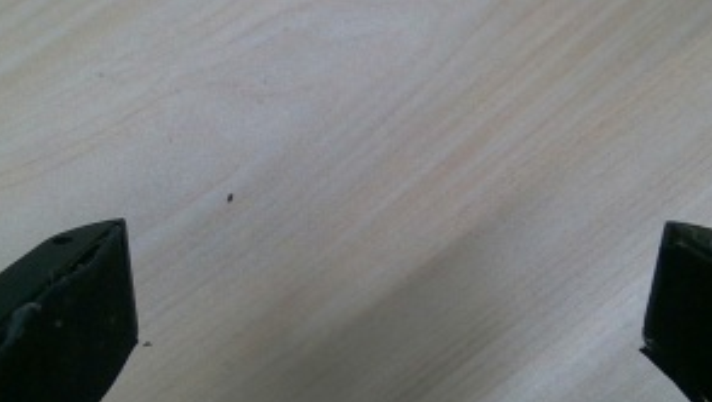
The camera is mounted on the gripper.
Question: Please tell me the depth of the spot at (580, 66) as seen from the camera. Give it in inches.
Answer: around 5.8 inches

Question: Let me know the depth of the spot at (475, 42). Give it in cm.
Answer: around 14.8 centimeters

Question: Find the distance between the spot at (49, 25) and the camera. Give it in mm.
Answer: around 147 millimeters

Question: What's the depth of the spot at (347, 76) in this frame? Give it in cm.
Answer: around 14.6 centimeters

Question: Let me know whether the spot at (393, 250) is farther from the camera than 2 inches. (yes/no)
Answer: yes

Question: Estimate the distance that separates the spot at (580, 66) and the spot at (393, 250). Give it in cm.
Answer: around 7.3 centimeters

